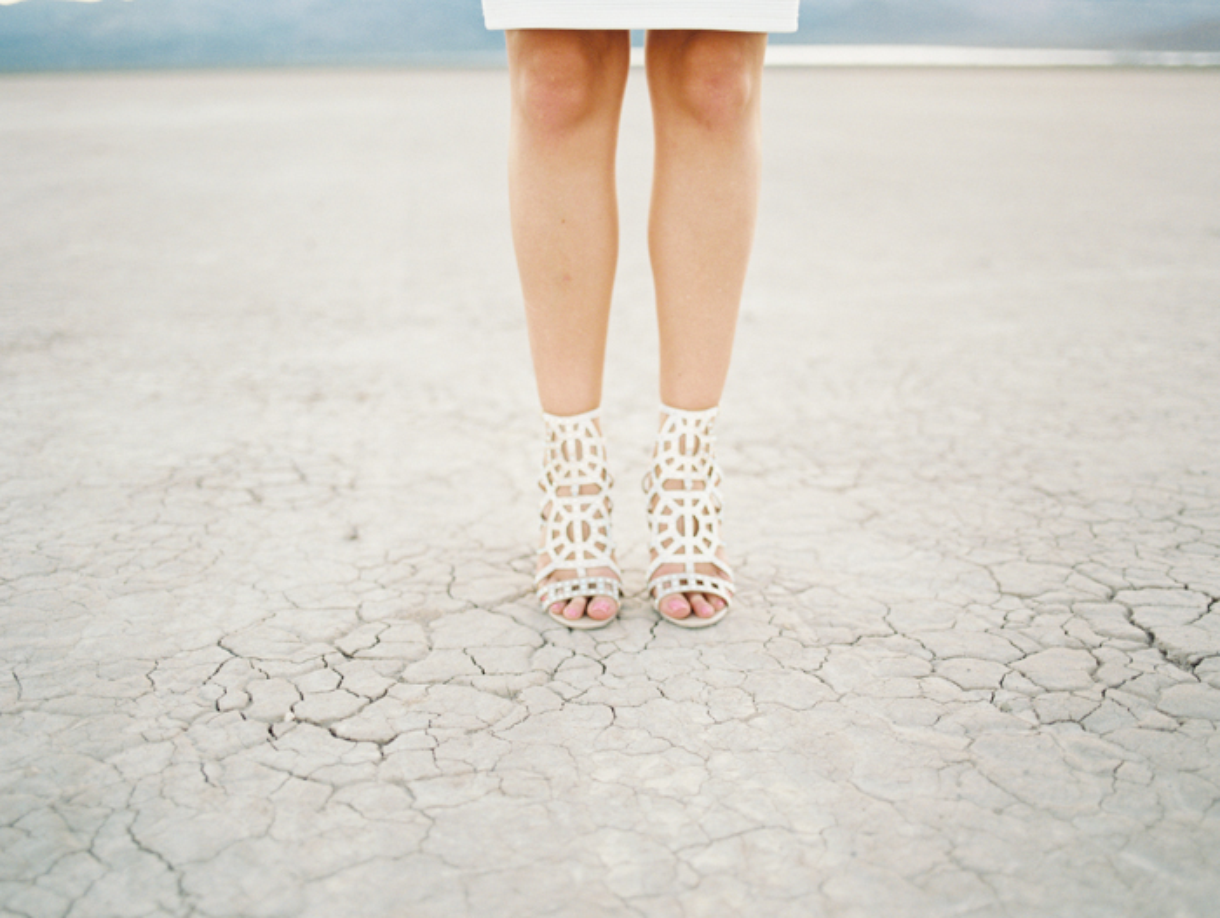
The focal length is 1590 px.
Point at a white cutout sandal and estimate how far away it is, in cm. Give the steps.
Location: (576, 518)
Opposite edges: (572, 415), (579, 629)
Span in pixels = √((579 - 572)² + (629 - 415)²) = 214 px
Real span ≈ 21.5 cm
Distance from the camera = focal length × real span / span in pixels = 1590 × 21.5 / 214 = 159.7 cm
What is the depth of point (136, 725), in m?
1.37
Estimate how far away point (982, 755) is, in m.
1.34
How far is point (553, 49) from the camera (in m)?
1.50
